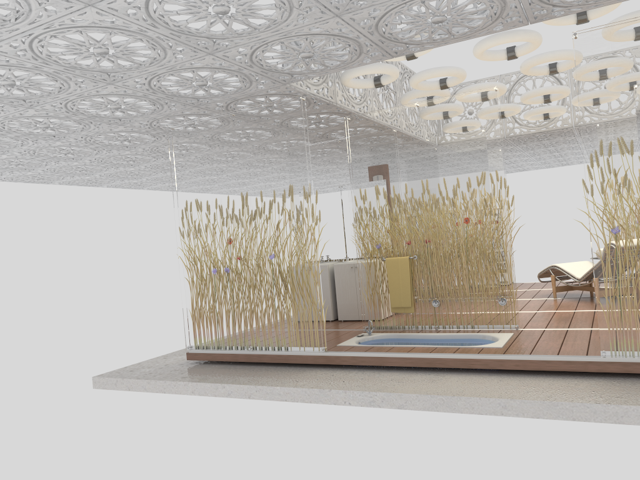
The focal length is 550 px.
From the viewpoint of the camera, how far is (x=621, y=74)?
4274 millimetres

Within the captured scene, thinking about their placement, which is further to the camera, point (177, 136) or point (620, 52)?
point (177, 136)

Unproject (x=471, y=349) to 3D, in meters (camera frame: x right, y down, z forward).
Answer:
(1.40, 1.02, 5.13)

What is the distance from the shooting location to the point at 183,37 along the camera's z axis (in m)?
4.31

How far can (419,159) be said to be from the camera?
6328 millimetres

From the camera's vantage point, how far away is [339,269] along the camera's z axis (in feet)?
25.0

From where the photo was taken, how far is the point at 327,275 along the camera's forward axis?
25.3 feet

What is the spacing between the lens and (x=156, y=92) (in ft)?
18.7

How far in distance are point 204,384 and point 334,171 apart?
3936mm

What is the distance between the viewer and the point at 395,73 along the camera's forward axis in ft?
21.4

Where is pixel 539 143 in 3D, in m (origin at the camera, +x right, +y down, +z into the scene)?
(4.62, -2.04, 11.68)

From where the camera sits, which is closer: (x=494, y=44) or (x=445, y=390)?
(x=445, y=390)

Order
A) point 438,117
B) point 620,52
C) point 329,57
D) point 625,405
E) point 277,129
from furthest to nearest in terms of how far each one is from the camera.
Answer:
point 438,117 > point 277,129 > point 329,57 > point 620,52 > point 625,405

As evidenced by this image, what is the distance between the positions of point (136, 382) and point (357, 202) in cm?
321

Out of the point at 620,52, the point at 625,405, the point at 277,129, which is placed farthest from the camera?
the point at 277,129

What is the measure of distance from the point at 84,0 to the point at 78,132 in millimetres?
3939

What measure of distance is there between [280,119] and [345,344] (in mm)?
2452

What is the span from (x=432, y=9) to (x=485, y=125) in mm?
2070

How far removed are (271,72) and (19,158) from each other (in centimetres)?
519

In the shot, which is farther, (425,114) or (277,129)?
(425,114)

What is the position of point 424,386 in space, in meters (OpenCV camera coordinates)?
(0.87, 1.23, 4.63)

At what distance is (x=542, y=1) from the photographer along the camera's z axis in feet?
13.9

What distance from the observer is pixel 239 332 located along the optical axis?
605 cm
